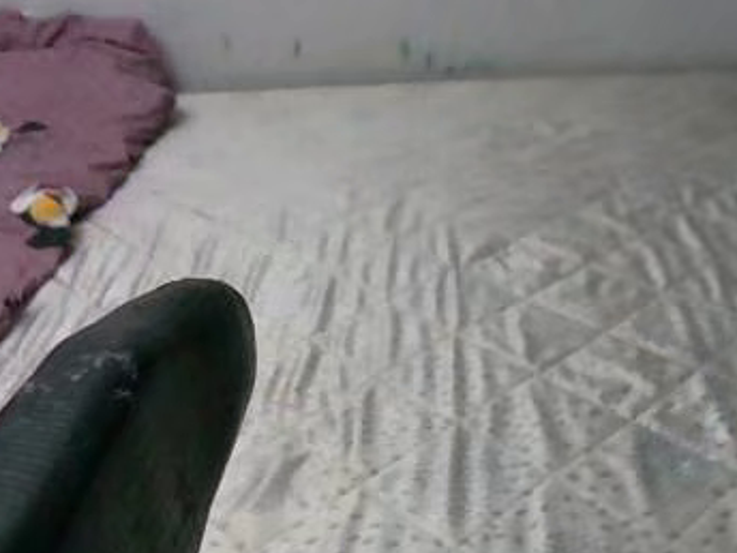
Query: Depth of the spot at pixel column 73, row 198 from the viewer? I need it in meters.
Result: I'd estimate 1.074 m.
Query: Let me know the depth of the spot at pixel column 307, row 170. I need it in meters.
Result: Around 1.145 m.
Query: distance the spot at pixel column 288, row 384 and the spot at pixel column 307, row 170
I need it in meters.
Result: Best guess: 0.464 m.
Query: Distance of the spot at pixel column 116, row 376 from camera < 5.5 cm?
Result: no
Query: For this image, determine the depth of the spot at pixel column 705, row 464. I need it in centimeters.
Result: Around 59.8 cm.
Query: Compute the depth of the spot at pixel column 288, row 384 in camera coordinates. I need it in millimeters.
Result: 741 mm from the camera.
